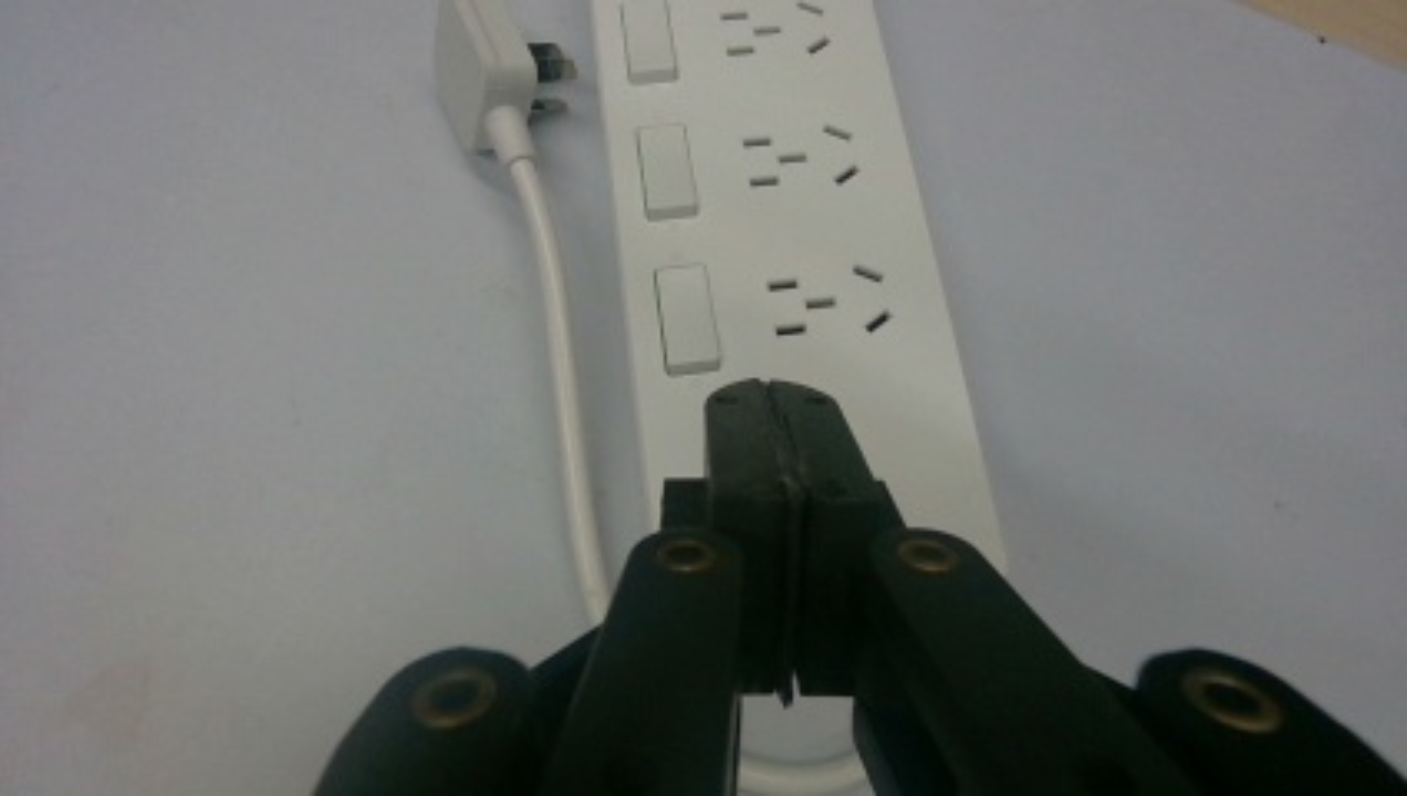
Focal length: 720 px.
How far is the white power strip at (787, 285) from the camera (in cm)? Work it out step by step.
True span: about 8.5 cm
Opposite edges: (621, 304), (938, 269)
Span in the image = sqrt((938 - 621)^2 + (304 - 269)^2) = 319 px
Distance from the camera = focal length * true span / span in the image = 720 * 8.5 / 319 = 19.2 cm
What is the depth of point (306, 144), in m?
0.227
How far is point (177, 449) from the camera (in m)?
0.200
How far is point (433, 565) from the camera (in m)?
0.193
